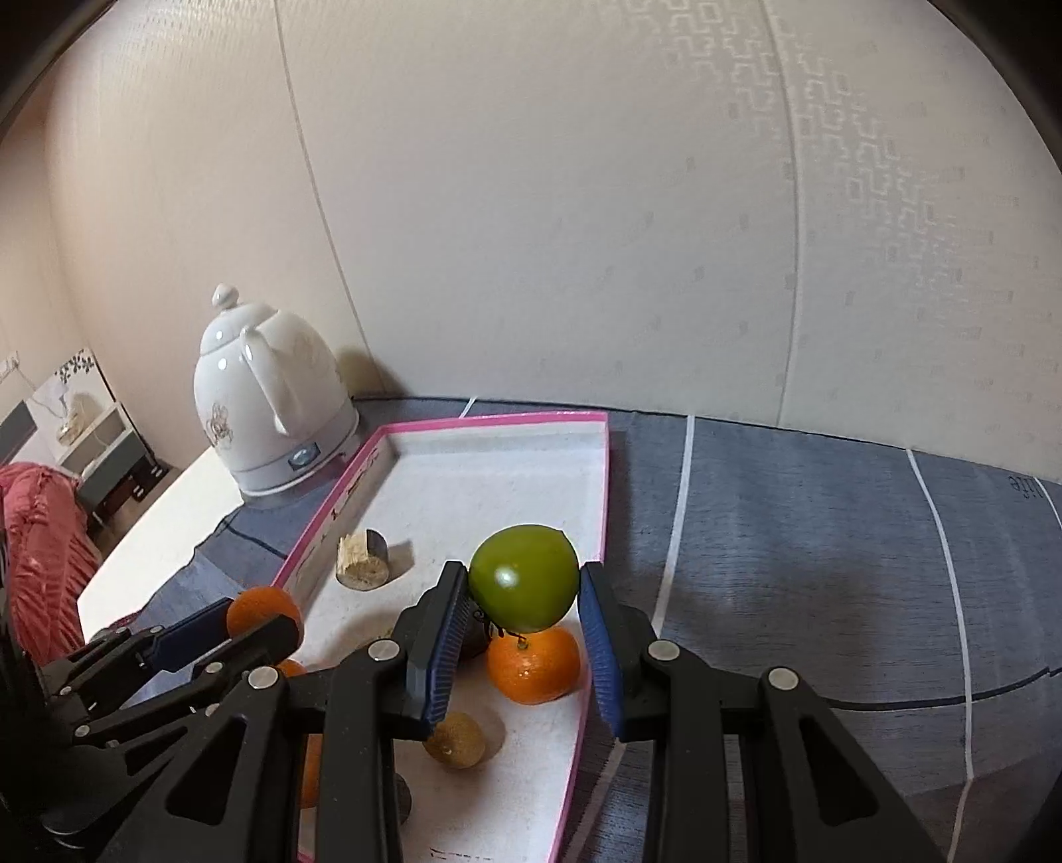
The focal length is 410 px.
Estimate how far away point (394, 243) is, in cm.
30.5
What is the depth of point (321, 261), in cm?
34.1
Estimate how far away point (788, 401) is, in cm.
26.5
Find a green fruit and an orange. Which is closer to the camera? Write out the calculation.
Green fruit: pixel (525, 570), depth ≈ 10.4 cm
Orange: pixel (256, 603), depth ≈ 13.5 cm
Depths: 10.4 < 13.5
Answer: green fruit
